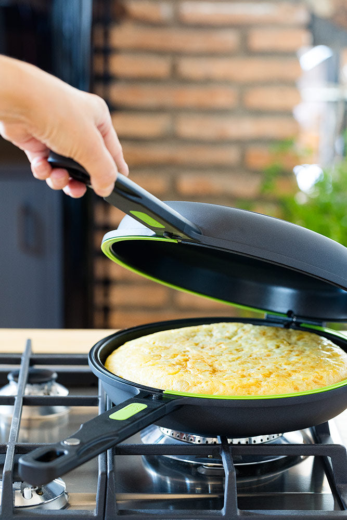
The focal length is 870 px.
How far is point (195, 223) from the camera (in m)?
0.775
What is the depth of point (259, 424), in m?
0.753
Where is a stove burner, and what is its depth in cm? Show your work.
Location: (240, 460)
Opposite edges: (142, 440), (303, 457)
Apparent size = √((303 − 142)² + (457 − 440)²) = 162 px
Real size ≈ 15.0 cm
Distance = focal length × real size / apparent size = 870 × 15.0 / 162 = 80.6 cm
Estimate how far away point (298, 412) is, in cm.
75.7
